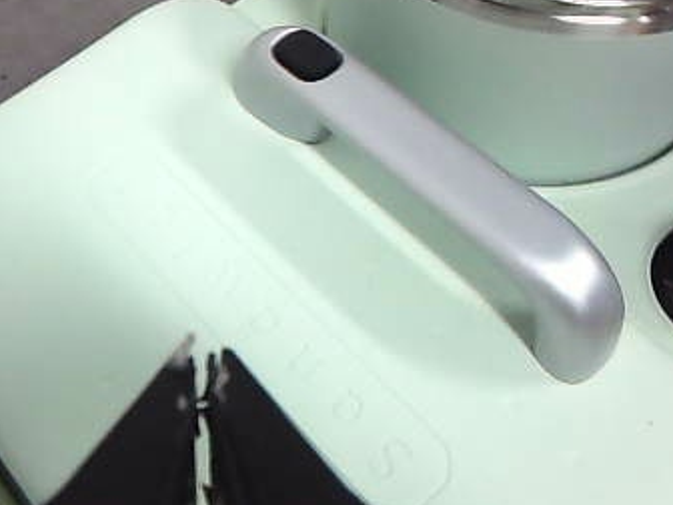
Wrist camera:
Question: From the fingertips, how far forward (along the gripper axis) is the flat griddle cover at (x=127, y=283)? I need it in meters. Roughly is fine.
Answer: 0.15 meters

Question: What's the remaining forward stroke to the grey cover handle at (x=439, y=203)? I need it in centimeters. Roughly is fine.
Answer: 13 centimeters

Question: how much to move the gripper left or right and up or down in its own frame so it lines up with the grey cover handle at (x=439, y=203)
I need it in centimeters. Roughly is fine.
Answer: 7 centimeters to the right, 3 centimeters down

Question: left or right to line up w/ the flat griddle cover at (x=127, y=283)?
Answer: left

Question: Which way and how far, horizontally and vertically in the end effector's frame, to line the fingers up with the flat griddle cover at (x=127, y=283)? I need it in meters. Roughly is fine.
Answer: 0.03 meters to the left, 0.07 meters down

